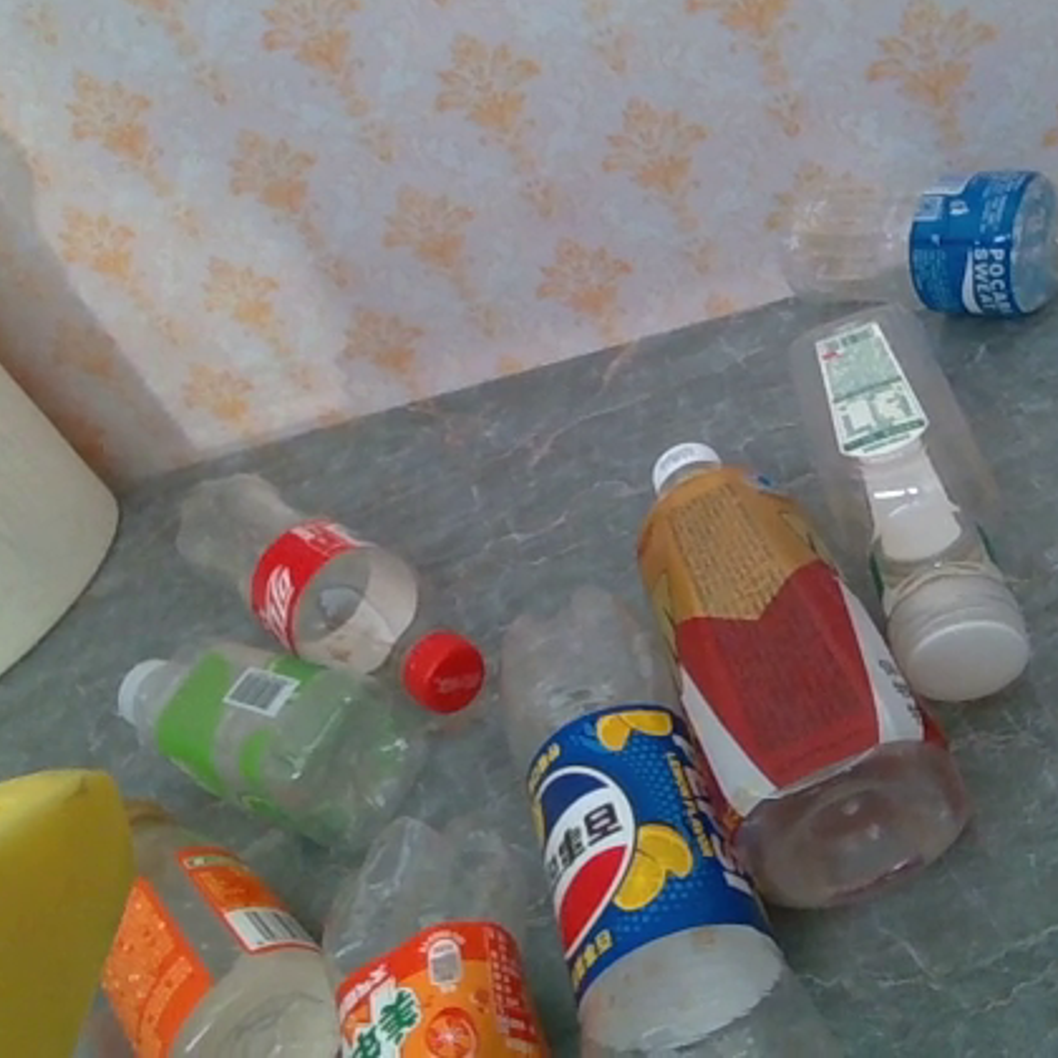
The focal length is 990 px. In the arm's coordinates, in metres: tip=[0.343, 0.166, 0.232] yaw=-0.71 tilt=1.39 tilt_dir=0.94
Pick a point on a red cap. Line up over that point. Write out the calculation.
Red cap: pixel (442, 673)
Spot straight below the gripper: below the image
Error right in the image ≈ -0.150 m
Error up in the image ≈ 0.196 m
Image right, in the arm's axes = (cos(yaw), sin(yaw)) = (cos(-0.71), sin(-0.71)) = (0.758, -0.652)
Image up, in the arm's axes = (-sin(yaw), cos(yaw)) = (0.652, 0.758)
Move = error right * image right + error up * image up = -0.150 * (0.758, -0.652) + 0.196 * (0.652, 0.758) = (0.014, 0.246) m
New position = tip + move = (0.343, 0.166) + (0.014, 0.246) = (0.357, 0.412) m
Length of the move = sqrt(0.014^2 + 0.246^2) = 0.246 m
Lined up before moving (within 0.02 m)? 0.246 >= 0.02, so no
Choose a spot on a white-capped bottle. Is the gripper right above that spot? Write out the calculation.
White-capped bottle: pixel (981, 245)
Spot straight below the gripper: below the image
Error right in the image ≈ 0.100 m
Error up in the image ≈ 0.333 m
Image right, in the arm's axes = (cos(yaw), sin(yaw)) = (cos(-0.71), sin(-0.71)) = (0.758, -0.652)
Image up, in the arm's axes = (-sin(yaw), cos(yaw)) = (0.652, 0.758)
Move = error right * image right + error up * image up = 0.100 * (0.758, -0.652) + 0.333 * (0.652, 0.758) = (0.293, 0.187) m
New position = tip + move = (0.343, 0.166) + (0.293, 0.187) = (0.636, 0.353) m
Length of the move = sqrt(0.293^2 + 0.187^2) = 0.348 m
Lined up (within 0.02 m)? 0.348 >= 0.02, so no
